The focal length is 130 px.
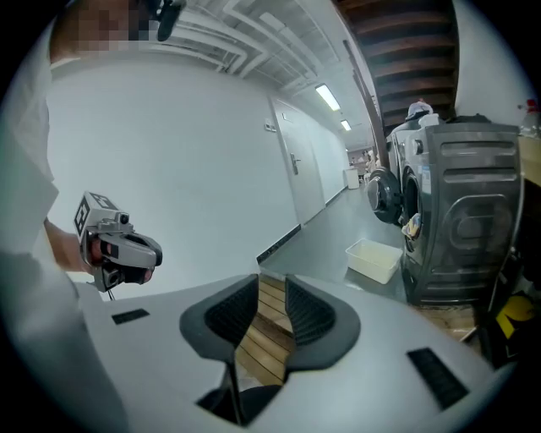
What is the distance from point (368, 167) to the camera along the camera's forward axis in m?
3.956

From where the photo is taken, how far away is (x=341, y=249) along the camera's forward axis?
115.8 cm

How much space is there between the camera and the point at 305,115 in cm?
235.1

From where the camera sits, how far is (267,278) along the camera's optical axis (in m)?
1.195

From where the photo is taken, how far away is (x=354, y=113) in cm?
299.5

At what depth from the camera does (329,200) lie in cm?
289.9

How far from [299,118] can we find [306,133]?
31.5 centimetres

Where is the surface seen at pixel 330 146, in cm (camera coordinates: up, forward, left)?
(203.3, 335.4, -177.8)

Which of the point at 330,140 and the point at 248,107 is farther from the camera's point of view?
the point at 330,140

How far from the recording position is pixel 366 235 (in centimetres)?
122.8

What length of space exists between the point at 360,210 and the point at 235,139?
7.378 ft

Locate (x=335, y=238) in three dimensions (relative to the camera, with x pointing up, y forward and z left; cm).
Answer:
(-27.5, 139.3, -74.7)

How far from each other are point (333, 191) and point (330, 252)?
2520 mm

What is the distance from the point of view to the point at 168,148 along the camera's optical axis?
727 mm

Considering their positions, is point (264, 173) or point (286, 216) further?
point (286, 216)

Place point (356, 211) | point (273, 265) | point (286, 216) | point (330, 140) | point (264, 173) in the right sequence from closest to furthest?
point (273, 265) < point (264, 173) < point (286, 216) < point (356, 211) < point (330, 140)

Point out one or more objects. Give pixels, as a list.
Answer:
- machine (461, 224)
- basket (372, 259)

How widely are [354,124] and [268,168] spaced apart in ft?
15.402
